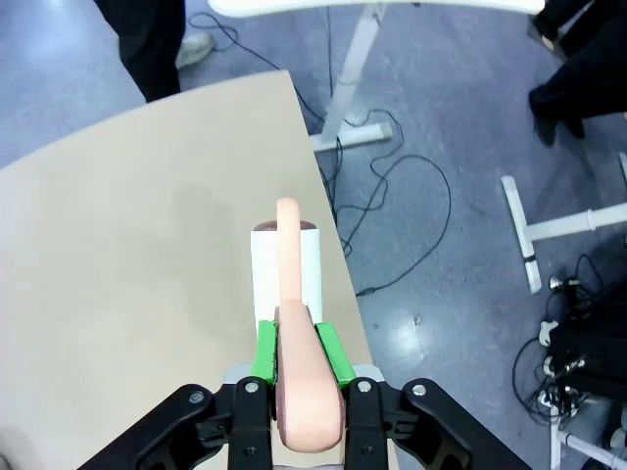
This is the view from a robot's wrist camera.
[request] Now determine: the pink-handled lint roller near (286,273) or the spot at (151,284), which is farther from the camera?
[reply] The spot at (151,284).
[request] From this vantage point, how far off is the spot at (421,246) in cm?
[reply] Roughly 118.5 cm.
[request] Tell me how far into the scene the spot at (476,148) sits, measured from the camera. (in cm)
[reply] Roughly 124.5 cm.
